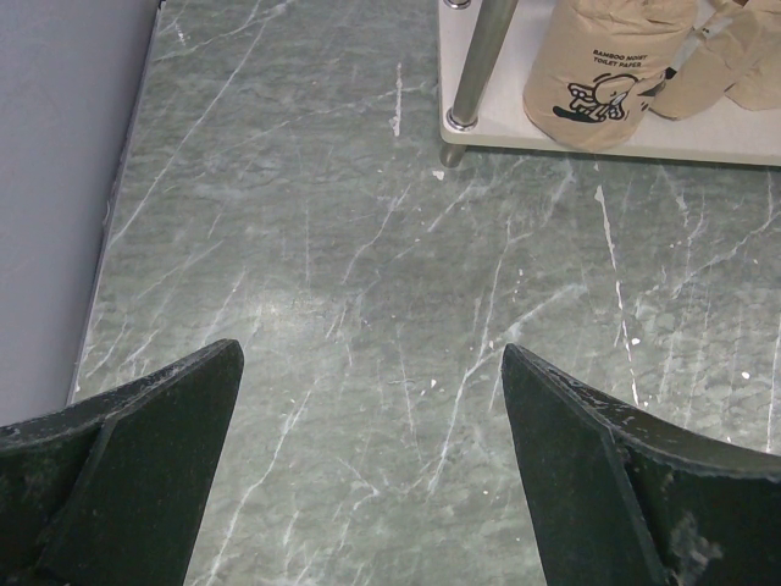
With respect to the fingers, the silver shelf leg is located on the right.
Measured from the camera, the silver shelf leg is 13.6 inches away.
